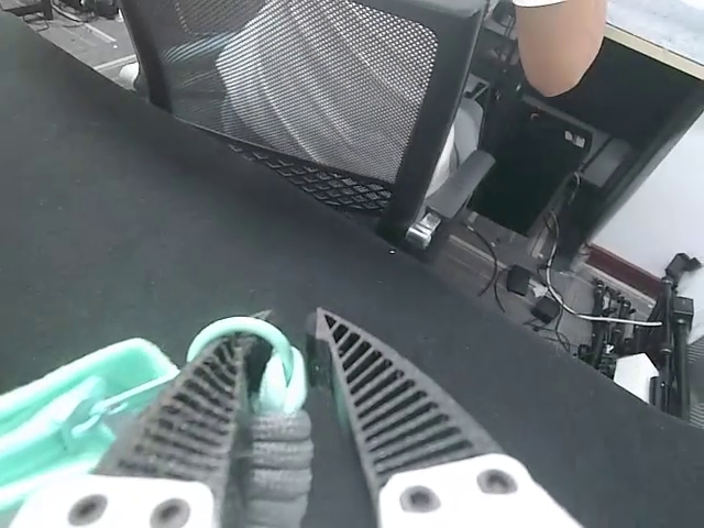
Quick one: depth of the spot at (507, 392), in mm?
335 mm
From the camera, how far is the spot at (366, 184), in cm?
58.3 cm
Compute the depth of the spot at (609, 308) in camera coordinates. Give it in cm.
125.1 cm
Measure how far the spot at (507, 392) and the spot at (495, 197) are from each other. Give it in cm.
118.6 cm
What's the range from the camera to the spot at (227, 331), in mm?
122 mm
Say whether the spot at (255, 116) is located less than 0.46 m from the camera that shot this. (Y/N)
N
